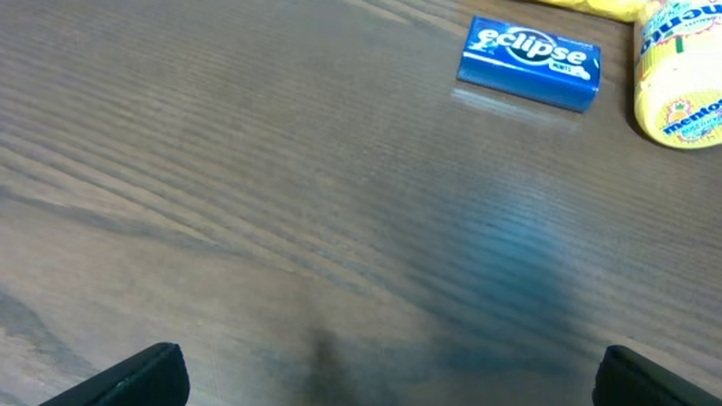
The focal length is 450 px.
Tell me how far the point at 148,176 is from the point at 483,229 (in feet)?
0.531

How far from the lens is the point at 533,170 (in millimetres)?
229

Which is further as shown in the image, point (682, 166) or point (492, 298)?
point (682, 166)

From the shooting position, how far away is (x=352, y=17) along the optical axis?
0.286 m

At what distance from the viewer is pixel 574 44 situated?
247mm

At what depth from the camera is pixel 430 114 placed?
246 mm

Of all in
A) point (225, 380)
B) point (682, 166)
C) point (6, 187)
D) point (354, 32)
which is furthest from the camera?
point (354, 32)

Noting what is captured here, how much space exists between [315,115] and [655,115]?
18.0 centimetres

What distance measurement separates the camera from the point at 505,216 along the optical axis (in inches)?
8.44

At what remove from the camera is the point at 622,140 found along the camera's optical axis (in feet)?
0.797

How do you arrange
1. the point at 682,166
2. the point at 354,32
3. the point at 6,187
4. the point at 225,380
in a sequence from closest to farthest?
the point at 225,380 < the point at 6,187 < the point at 682,166 < the point at 354,32

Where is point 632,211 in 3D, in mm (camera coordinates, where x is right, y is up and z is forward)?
(138, -5, 219)

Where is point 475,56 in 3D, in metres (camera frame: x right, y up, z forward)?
(0.063, 0.080, 0.243)

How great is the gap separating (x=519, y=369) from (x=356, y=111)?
0.498ft

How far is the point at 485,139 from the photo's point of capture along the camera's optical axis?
0.784 feet

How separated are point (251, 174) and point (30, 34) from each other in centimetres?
16.3

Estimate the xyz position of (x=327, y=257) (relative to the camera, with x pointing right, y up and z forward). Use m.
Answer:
(-0.015, -0.024, 0.200)

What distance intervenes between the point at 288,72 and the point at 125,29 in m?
0.102

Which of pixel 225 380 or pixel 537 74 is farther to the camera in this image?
pixel 537 74

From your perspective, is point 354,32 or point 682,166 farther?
point 354,32

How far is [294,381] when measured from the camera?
0.173m

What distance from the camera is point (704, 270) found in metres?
0.203

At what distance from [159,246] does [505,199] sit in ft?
0.535
